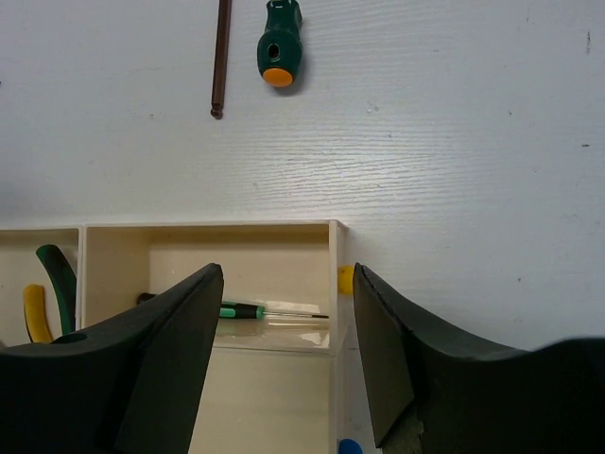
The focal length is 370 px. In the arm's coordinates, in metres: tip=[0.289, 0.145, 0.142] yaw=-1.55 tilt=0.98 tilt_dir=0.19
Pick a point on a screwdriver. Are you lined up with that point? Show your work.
Screwdriver: at (230, 309)
Where the gripper would land if it went straight down: (335, 267)
Gap right in the picture ≈ -0.077 m
Gap up in the picture ≈ -0.032 m
Picture right, in the arm's axes = (cos(yaw), sin(yaw)) = (cos(-1.55), sin(-1.55)) = (0.021, -1.000)
Picture up, in the arm's axes = (-sin(yaw), cos(yaw)) = (1.000, 0.021)
Move = gap right × picture right + gap up × picture up = -0.077 × (0.021, -1.000) + (-0.032) × (1.000, 0.021) = (-0.034, 0.076) m
Goal = tip + move = (0.289, 0.145) + (-0.034, 0.076) = (0.255, 0.221) m
Length of the move = √((-0.034)² + 0.076²) = 0.083 m
Lined up (within 0.02 m)? 0.083 ≥ 0.02, so no
